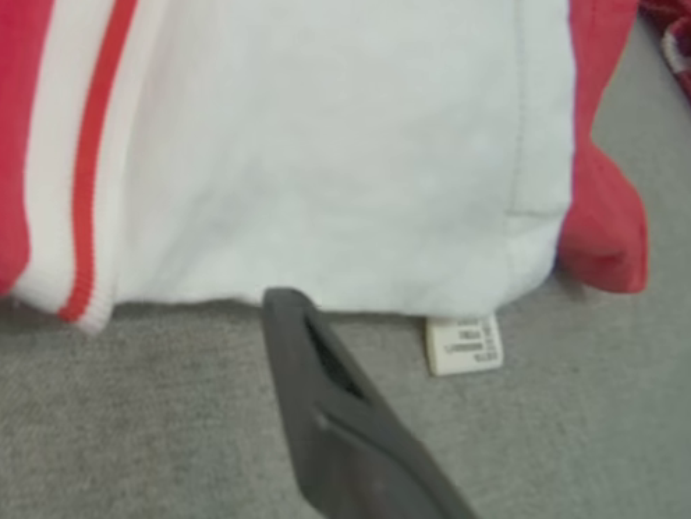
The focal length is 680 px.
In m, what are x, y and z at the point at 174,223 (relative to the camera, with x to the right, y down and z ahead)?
(-0.025, -0.005, 0.103)

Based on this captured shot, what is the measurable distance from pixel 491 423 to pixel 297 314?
85mm

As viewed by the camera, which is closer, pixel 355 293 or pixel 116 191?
pixel 116 191

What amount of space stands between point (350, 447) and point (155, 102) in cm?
5.7

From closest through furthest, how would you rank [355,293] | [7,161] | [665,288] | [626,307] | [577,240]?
[7,161] < [355,293] < [577,240] < [626,307] < [665,288]

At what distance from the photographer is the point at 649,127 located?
32.3 centimetres

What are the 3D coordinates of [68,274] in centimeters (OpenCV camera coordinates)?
(-3.7, 0.2, 8.8)

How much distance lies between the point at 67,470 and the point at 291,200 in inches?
2.31

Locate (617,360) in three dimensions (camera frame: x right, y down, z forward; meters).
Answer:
(0.074, 0.029, 0.221)

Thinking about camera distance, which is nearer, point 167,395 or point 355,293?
point 167,395

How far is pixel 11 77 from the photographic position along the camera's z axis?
0.088 metres

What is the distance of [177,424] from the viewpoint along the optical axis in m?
0.109

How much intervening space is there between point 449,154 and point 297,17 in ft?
0.134

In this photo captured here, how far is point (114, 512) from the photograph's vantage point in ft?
0.317

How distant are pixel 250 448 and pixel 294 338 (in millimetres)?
35

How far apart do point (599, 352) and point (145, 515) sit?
0.497 feet

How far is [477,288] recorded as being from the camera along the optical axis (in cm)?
15.5

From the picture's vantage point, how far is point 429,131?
0.449ft

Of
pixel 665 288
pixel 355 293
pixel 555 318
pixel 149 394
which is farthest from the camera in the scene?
pixel 665 288

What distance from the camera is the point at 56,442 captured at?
3.67 inches

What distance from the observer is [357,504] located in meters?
0.076

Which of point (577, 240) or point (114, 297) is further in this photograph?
point (577, 240)

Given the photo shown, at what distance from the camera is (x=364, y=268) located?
13.5 cm
